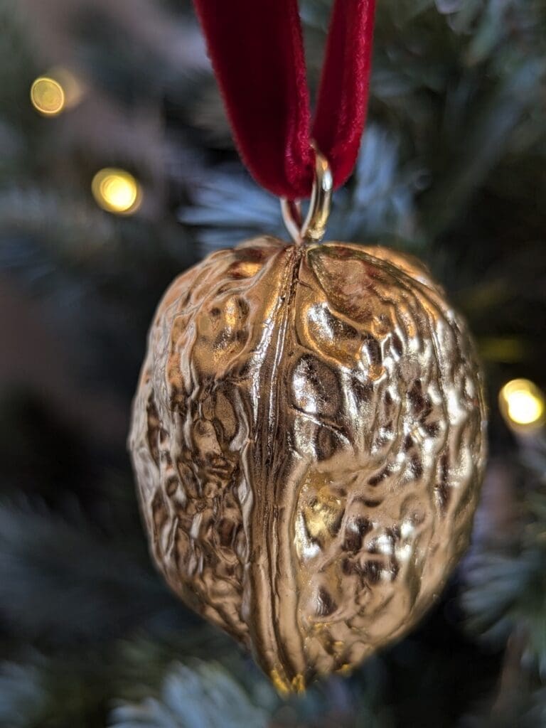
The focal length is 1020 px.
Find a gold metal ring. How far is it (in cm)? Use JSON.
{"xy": [314, 206], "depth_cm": 10.1}
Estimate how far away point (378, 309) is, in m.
0.096
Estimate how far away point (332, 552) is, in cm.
9.6
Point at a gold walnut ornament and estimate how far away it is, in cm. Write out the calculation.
Pixel: (308, 445)
Opposite edges: (308, 681), (319, 157)
Size in the image = sqrt((319 - 308)^2 + (681 - 157)^2) = 524 px
Actual size ≈ 5.0 cm
Distance from the camera = focal length * actual size / size in the image = 1020 * 5.0 / 524 = 9.7 cm
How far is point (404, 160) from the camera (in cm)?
13.4
